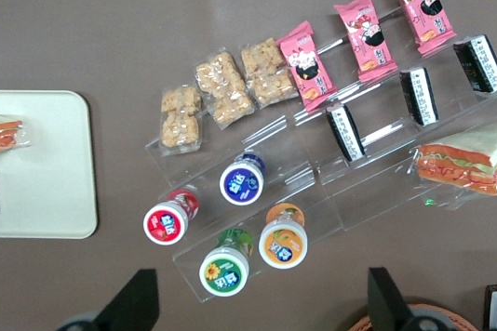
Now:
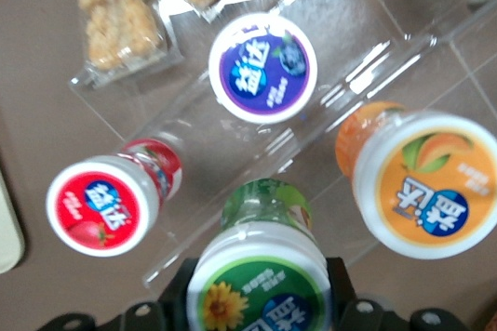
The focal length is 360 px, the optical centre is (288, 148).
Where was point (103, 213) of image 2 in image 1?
[166, 227]
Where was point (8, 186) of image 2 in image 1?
[96, 190]
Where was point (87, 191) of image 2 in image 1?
[162, 217]
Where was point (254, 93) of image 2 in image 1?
[235, 193]
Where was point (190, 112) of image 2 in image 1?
[206, 170]
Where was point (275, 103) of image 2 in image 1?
[243, 198]
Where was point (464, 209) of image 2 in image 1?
[291, 254]
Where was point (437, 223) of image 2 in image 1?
[282, 257]
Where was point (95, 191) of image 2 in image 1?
[165, 218]
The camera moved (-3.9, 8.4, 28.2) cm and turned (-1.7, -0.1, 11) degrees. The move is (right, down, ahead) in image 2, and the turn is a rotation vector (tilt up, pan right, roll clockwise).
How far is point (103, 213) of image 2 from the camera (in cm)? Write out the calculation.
In image 1: (166, 227)
Lens distortion: small
Without the rotation = (166, 227) rotated by (1.7, 0.1, -11) degrees = (184, 237)
Disparity in x = 184 - 103 = 81 px
Pixels from centre = 184 - 288 = -104 px
Depth = (focal length * move right - pixels from centre * move ahead) / disparity = (360 * (-3.9) - (-104) * 28.2) / 81 = (-1404 - (-2932.8)) / 81 = 1528.8 / 81 = 18.9 cm
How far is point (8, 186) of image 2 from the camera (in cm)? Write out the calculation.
In image 1: (96, 190)
Lens distortion: small
Without the rotation = (96, 190) rotated by (1.7, 0.1, -11) degrees = (108, 215)
Disparity in x = 108 - 8 = 100 px
Pixels from centre = 108 - 288 = -180 px
Depth = (focal length * move right - pixels from centre * move ahead) / disparity = (360 * (-3.9) - (-180) * 28.2) / 100 = (-1404 - (-5076)) / 100 = 3672 / 100 = 36.7 cm
